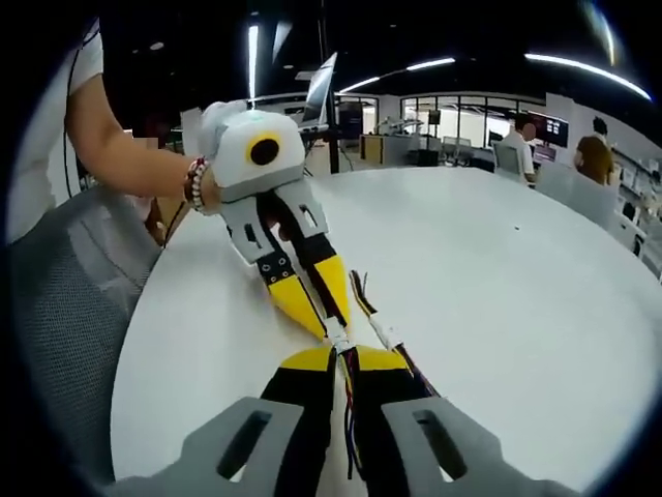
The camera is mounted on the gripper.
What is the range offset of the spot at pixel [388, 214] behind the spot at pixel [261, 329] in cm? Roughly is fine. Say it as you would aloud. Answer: nineteen centimetres
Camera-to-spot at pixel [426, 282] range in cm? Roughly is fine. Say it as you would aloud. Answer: twenty-one centimetres
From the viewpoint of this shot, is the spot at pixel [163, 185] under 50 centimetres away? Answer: yes
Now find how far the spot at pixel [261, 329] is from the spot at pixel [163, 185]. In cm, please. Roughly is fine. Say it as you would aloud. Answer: twenty-two centimetres
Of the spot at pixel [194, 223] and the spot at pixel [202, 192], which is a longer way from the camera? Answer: the spot at pixel [194, 223]
